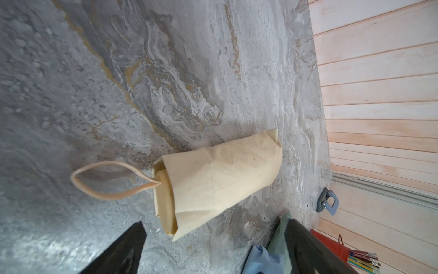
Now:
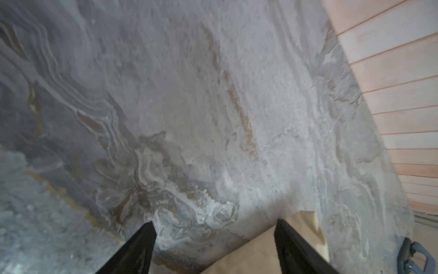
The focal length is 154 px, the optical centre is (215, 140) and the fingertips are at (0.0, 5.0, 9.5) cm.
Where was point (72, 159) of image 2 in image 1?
[89, 0]
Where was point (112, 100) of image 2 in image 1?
out of view
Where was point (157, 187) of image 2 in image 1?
[162, 66]
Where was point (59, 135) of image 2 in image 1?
out of view
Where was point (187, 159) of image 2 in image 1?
[188, 53]
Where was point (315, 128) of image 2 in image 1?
[282, 74]
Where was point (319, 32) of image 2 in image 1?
out of view
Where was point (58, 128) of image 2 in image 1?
out of view
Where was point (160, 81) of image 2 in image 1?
out of view
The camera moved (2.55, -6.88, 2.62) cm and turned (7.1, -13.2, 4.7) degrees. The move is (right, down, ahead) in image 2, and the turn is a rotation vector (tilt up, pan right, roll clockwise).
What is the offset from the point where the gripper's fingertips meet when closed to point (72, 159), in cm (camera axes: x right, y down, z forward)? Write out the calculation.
Same point in image 1: (89, 0)
Lens distortion: small, but non-square pixels can throw off triangulation
Estimated depth ≈ 8.7 cm
Right of the camera = (x - centre x) × depth / focal length = (72 - 215) × 8.7 / 154 = -8.1 cm
Down from the camera = (y - centre y) × depth / focal length = (159 - 140) × 8.7 / 154 = 1.1 cm
Offset = (right, down, depth) - fingertips = (-8.1, 1.1, 8.7) - (0.0, 5.0, 9.5) = (-8.1, -3.9, -0.8) cm
Between the fingers? no
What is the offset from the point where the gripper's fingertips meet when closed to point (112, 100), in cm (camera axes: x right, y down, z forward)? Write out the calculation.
Same point in image 1: out of view, so can't triangulate
Estimated depth ≈ 9.7 cm
Right of the camera ≈ -6.4 cm
Down from the camera ≈ -2.3 cm
Offset = (right, down, depth) - fingertips = (-6.4, -2.3, 9.7) - (0.0, 5.0, 9.5) = (-6.4, -7.3, 0.2) cm
Between the fingers? no
